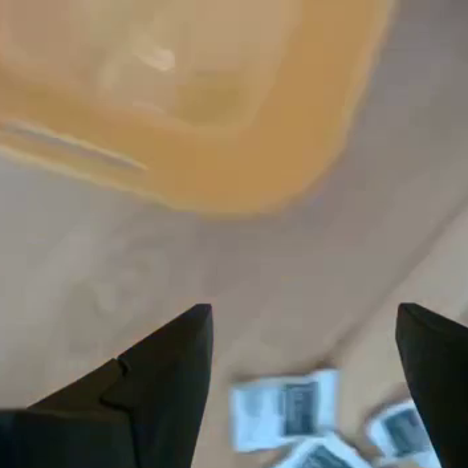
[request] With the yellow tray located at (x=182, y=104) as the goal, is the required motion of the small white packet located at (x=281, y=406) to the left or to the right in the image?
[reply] left
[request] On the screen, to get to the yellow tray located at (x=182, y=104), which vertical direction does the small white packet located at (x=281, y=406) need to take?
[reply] up
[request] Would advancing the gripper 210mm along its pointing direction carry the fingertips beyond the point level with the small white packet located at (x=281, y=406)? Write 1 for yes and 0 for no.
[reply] 1
